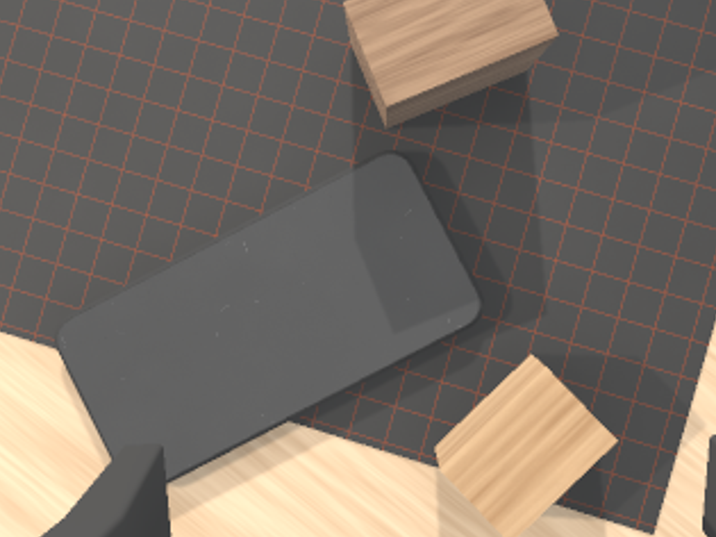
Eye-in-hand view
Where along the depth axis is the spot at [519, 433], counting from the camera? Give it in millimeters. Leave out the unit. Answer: 226
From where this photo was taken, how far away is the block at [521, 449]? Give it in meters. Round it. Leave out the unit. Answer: 0.23
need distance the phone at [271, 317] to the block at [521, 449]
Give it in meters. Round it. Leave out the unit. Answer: 0.09
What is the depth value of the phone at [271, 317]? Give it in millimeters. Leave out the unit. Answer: 242
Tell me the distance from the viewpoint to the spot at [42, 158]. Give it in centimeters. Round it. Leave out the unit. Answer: 25
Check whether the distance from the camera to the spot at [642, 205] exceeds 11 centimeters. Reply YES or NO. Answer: YES
